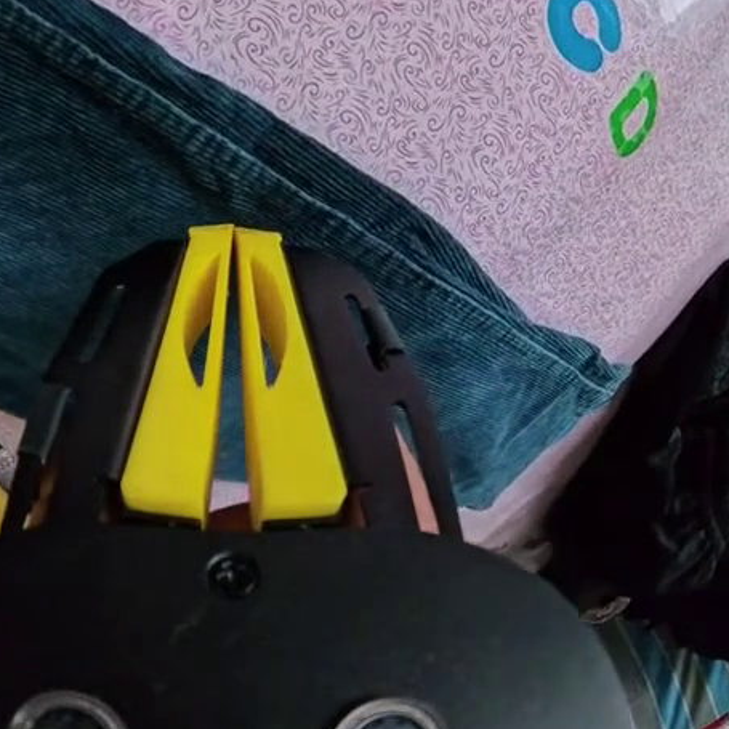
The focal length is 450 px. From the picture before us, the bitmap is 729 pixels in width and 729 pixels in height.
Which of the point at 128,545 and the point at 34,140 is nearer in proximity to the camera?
the point at 128,545

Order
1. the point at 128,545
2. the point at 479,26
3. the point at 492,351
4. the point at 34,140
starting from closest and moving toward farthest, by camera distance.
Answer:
the point at 128,545
the point at 34,140
the point at 479,26
the point at 492,351

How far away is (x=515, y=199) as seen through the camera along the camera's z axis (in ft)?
0.759

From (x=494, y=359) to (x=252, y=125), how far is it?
8.11 inches

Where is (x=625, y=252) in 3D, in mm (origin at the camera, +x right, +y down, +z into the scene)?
(196, -66, 308)

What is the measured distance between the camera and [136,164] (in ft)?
0.496

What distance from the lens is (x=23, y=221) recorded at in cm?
14.7

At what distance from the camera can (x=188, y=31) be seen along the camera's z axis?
0.128 m

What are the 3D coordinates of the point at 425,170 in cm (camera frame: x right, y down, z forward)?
(3.2, -8.8, 20.2)

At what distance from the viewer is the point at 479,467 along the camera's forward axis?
39.6cm

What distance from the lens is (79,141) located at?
0.135 metres

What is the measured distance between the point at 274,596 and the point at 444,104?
0.661 ft

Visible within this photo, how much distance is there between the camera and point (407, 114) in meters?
0.183

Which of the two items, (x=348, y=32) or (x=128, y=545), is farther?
(x=348, y=32)

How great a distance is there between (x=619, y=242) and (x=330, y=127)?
0.234 m

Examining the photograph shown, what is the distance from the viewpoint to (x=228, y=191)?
171 mm

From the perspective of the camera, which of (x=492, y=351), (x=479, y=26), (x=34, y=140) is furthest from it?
(x=492, y=351)

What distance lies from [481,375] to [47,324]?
25.6 centimetres

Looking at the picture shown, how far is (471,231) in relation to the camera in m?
0.233

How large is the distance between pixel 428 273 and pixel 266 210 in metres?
0.088

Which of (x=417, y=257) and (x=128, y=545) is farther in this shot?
(x=417, y=257)

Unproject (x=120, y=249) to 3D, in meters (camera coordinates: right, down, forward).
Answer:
(-0.107, -0.048, 0.174)

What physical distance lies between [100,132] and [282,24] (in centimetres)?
8.7
